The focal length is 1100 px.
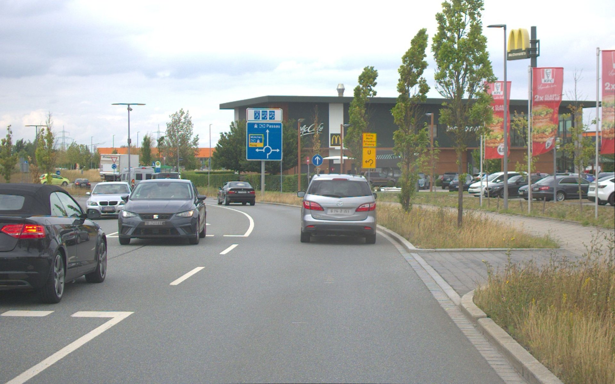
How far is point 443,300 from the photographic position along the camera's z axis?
45.7 feet

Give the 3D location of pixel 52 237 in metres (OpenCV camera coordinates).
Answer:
(-2.87, 0.56, 12.43)

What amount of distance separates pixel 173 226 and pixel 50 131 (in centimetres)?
5509

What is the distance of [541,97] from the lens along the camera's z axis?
49.1m

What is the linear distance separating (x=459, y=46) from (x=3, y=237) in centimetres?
1635

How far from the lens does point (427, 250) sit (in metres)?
22.1

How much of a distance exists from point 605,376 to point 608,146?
35.8 metres

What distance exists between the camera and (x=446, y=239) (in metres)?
24.3

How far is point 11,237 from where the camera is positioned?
1219cm

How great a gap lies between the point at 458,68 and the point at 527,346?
18227mm

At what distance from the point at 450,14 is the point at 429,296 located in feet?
45.8

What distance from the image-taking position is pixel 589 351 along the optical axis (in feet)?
26.5

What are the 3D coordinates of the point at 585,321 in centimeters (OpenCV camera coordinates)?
(242, 114, 948)

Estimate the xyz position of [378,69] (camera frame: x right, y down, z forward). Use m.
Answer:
(3.23, -5.19, 48.52)

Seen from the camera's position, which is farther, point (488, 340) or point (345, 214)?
point (345, 214)

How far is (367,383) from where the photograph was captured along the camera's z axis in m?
8.34

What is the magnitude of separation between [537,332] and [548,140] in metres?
40.7

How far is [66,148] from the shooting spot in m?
65.9

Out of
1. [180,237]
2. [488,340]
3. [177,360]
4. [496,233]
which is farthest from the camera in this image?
[496,233]

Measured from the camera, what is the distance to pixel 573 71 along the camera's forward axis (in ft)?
160

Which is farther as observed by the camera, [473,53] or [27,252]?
[473,53]

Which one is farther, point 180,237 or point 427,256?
point 180,237

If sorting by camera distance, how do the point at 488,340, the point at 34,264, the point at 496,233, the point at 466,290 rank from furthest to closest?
the point at 496,233 > the point at 466,290 > the point at 34,264 > the point at 488,340
